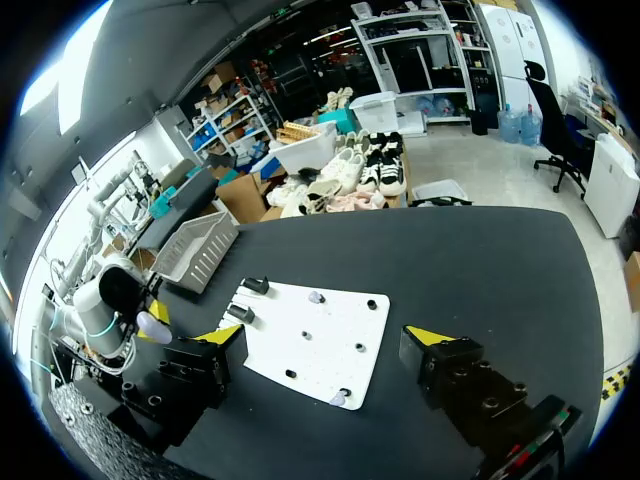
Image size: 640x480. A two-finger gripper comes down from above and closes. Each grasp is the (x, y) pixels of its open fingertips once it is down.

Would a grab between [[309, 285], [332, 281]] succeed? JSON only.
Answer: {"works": false, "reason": "misses"}

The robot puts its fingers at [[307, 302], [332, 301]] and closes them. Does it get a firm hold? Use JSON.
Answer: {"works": true}

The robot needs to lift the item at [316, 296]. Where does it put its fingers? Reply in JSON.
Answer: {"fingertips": [[308, 302], [330, 300]]}

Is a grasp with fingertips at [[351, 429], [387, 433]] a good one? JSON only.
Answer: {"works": false, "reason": "misses"}

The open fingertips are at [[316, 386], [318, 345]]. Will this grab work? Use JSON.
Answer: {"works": false, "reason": "misses"}

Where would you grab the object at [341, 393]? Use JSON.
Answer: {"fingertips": [[328, 395], [359, 398]]}

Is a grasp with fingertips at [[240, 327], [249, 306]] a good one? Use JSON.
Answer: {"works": true}

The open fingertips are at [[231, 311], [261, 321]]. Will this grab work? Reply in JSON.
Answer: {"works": true}

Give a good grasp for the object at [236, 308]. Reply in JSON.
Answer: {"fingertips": [[237, 329], [253, 304]]}

